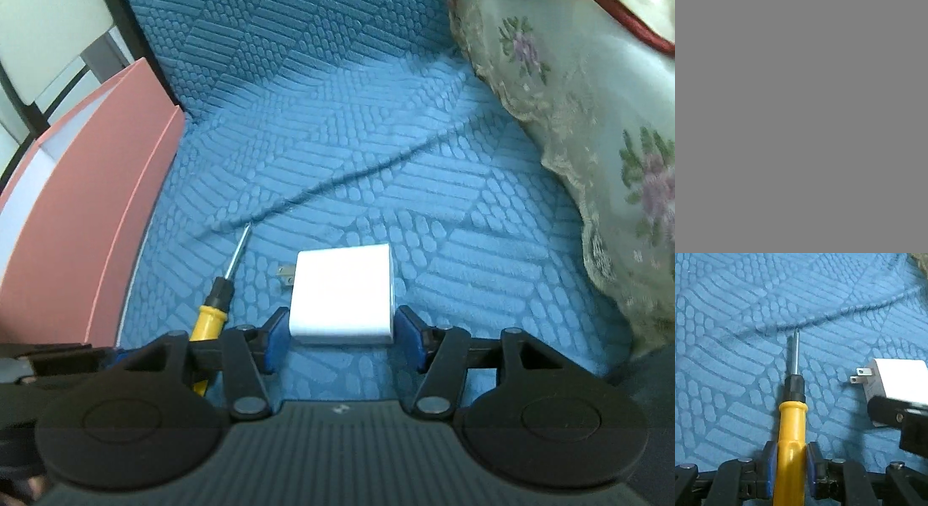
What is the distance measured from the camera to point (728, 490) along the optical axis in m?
0.076

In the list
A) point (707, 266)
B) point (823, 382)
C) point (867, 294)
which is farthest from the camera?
point (867, 294)

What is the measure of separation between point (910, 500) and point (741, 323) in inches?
7.76

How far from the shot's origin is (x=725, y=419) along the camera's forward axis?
184mm

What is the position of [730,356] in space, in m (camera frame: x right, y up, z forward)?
(-0.056, 0.019, 0.208)

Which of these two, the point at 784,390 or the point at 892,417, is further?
the point at 784,390

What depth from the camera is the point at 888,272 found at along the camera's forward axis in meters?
0.319

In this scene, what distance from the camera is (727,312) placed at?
0.228m

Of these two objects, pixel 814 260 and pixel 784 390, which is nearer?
pixel 784 390

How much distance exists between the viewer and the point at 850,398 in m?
0.214

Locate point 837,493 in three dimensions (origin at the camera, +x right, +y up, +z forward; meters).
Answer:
(0.015, -0.046, 0.101)

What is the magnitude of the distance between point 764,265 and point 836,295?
8.4cm

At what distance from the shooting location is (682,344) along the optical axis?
0.204 m

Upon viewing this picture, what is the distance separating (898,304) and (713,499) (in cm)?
29.1

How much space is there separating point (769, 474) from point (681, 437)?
9.9 centimetres

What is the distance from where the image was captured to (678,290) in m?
0.227

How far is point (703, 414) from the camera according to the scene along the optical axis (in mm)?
182

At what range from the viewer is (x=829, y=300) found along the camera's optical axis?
26.4cm

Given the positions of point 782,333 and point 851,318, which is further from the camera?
point 851,318

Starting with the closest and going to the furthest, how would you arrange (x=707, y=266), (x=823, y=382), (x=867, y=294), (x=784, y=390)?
(x=784, y=390) → (x=823, y=382) → (x=707, y=266) → (x=867, y=294)

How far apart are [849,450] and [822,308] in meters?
0.138

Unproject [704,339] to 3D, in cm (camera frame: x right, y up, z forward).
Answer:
(-8.1, 3.4, 21.0)

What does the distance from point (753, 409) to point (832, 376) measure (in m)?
0.070
